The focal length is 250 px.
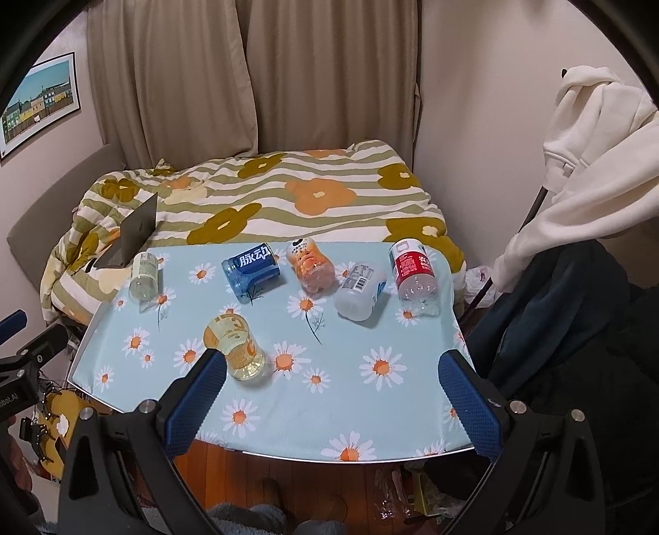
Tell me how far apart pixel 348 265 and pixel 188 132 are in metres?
1.59

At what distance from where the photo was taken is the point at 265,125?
131.6 cm

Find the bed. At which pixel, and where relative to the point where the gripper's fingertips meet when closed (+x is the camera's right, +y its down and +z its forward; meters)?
(263, 198), offset (-0.262, -0.361, 0.810)

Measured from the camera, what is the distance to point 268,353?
0.35 m

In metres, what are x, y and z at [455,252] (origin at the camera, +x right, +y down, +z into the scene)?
(0.329, -0.074, 0.606)

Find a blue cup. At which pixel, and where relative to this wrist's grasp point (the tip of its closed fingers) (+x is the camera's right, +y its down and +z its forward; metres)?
[251,272], offset (-0.127, -0.050, 0.264)

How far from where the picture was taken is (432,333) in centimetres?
36.3

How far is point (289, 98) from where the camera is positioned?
1.23m

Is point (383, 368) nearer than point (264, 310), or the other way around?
point (383, 368)

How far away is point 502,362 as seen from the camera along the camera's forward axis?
285mm

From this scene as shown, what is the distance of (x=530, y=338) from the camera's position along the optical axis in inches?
9.46

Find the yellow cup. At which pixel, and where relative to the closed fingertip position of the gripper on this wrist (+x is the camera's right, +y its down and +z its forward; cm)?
(234,346), offset (-11.8, 4.4, 16.0)

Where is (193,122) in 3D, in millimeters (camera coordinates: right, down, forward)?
(-870, -1009, 1212)

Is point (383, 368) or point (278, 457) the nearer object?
point (278, 457)

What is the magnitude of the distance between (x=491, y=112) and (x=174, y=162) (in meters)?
1.95

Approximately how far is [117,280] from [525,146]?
146.4 centimetres

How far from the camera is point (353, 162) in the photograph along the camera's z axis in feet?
4.04

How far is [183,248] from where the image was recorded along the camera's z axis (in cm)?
52.2

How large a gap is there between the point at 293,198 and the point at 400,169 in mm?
546

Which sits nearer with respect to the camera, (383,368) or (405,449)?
(405,449)
